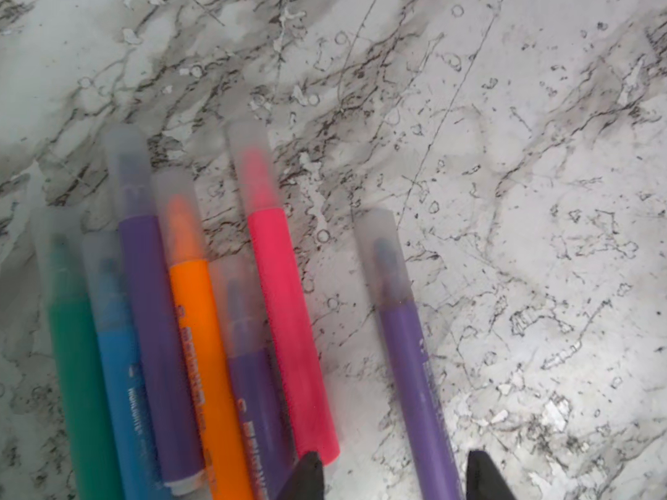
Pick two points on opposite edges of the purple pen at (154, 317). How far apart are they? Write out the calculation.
True size ≈ 13.6 cm
Edge pixels: (120, 124), (186, 493)
Apparent size = sqrt((186 - 120)^2 + (493 - 124)^2) = 375 px
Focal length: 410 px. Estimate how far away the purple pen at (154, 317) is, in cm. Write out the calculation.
Distance = focal length * true size / apparent size = 410 * 13.6 / 375 = 14.9 cm
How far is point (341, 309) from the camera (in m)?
0.17
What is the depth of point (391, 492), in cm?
16.5
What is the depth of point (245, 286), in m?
0.16
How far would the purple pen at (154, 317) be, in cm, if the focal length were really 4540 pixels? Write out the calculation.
Distance = focal length * true size / apparent size = 4540 * 13.6 / 375 = 164.7 cm
